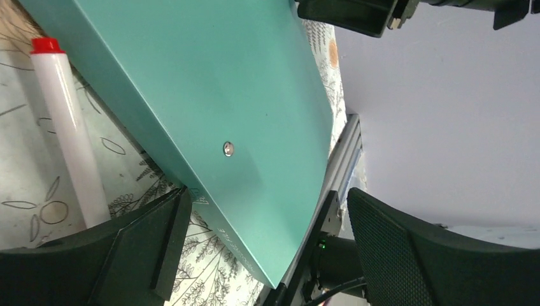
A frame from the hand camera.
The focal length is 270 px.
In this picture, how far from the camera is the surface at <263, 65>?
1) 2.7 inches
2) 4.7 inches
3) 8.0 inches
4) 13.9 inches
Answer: 3)
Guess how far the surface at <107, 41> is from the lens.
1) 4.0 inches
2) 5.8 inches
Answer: 1)
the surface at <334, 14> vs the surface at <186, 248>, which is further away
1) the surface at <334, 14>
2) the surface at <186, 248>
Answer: 1)
